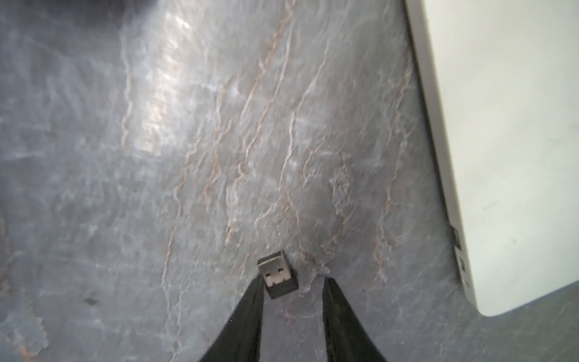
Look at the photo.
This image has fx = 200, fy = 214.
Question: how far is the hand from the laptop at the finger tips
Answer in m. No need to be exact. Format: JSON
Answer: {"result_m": 0.10}

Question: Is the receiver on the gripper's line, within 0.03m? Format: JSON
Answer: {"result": true}

